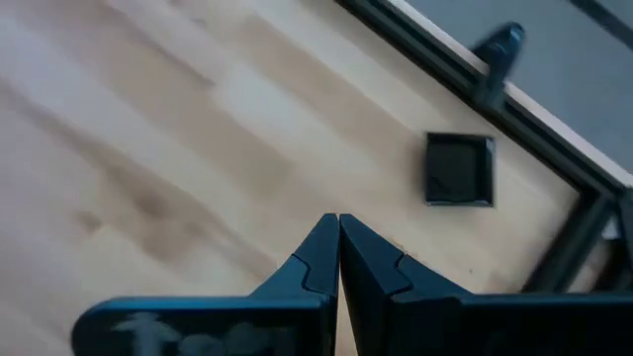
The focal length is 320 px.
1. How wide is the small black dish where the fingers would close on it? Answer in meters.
0.056
